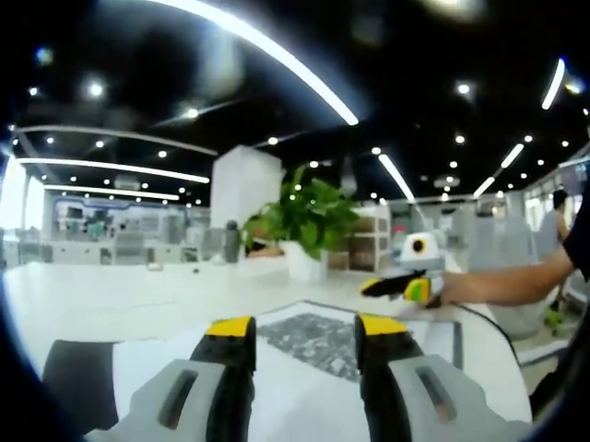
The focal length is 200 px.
Which would the camera see as farther away: the point at (229, 201) or the point at (185, 324)?
the point at (229, 201)
Quick one: depth of the point at (179, 159)? Roughly is fine.
3.7 metres
How far apart are the point at (179, 159) and the point at (163, 200) in real space, point to point? Roughly is fine.
1.4 metres
Work out whether the point at (163, 157) or the point at (314, 184) is the more distant one.
the point at (163, 157)
Which is nearest the camera out of the point at (225, 217) and the point at (163, 200)?
the point at (225, 217)
